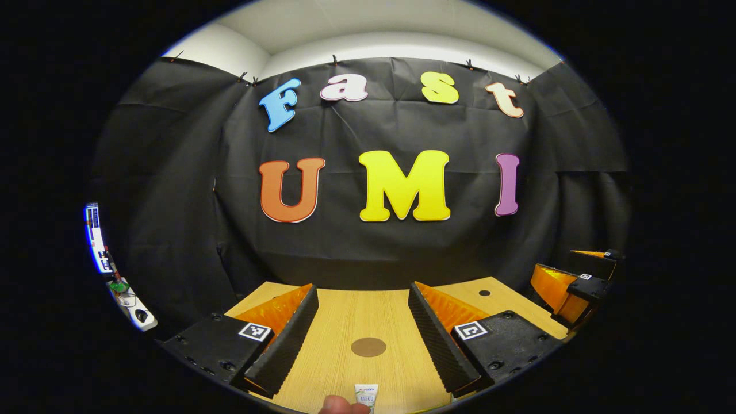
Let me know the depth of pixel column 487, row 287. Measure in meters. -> 0.631 meters.
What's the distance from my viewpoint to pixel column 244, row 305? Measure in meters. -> The depth is 0.492 meters.
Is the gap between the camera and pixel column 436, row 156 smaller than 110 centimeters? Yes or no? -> yes
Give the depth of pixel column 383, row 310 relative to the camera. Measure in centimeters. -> About 57.9 centimeters from the camera.
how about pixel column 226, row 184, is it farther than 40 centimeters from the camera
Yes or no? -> yes
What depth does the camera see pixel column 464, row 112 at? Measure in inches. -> That's 30.7 inches.
